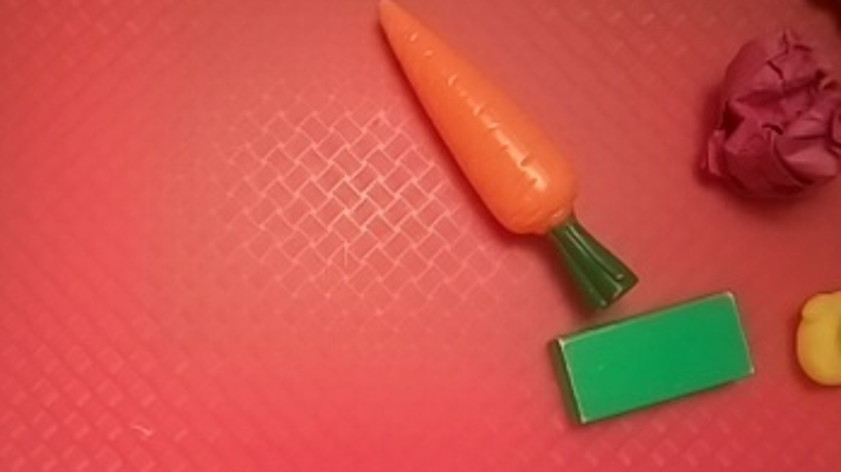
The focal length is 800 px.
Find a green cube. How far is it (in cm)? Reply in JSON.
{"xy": [651, 357], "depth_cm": 25.8}
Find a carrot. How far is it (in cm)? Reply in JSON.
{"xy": [500, 155], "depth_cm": 25.5}
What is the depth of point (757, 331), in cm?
27.0
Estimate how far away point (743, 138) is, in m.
0.253
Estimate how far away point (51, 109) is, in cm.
28.6
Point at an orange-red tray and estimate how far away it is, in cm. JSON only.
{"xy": [126, 239], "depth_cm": 28.1}
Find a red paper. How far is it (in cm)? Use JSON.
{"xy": [791, 116], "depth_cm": 24.5}
